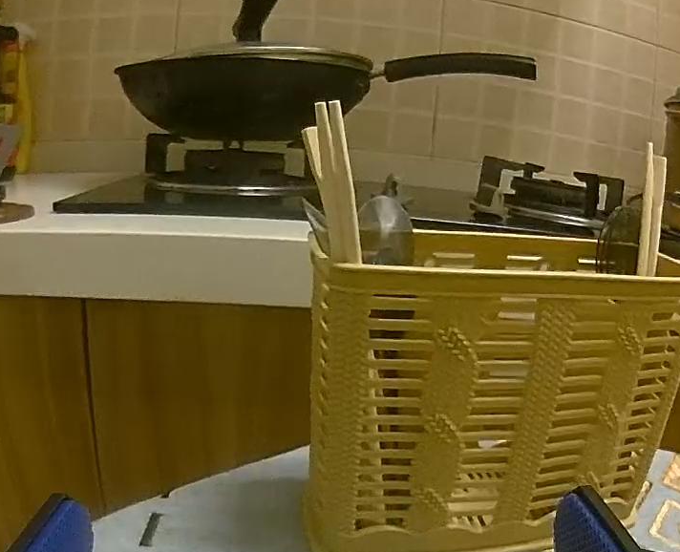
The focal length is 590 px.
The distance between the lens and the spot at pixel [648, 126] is 103 cm.
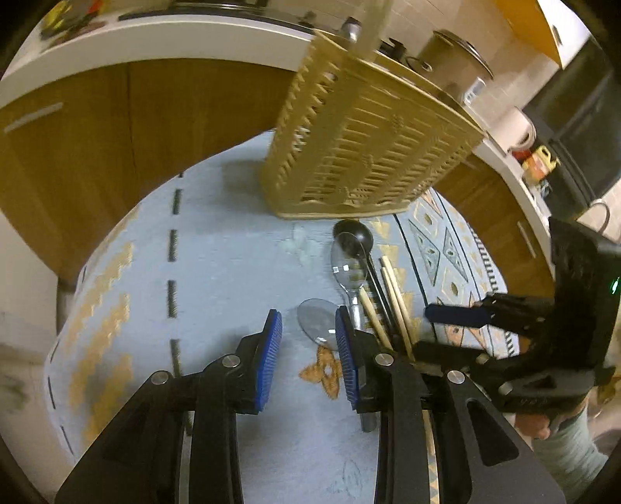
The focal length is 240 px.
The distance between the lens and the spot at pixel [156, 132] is 27 cm.
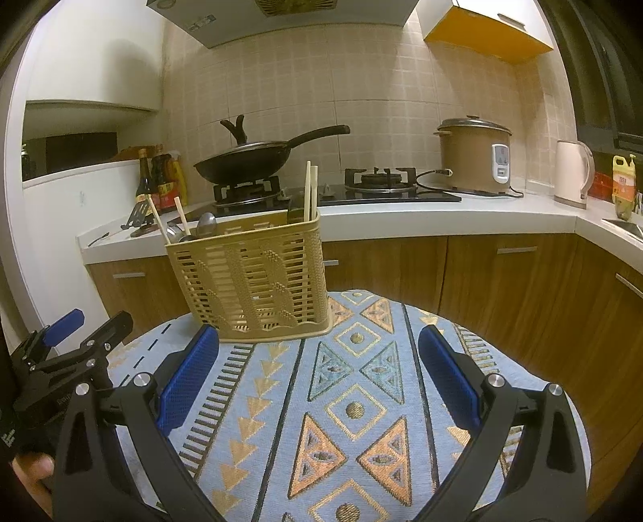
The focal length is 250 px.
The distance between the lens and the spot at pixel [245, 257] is 25 cm.
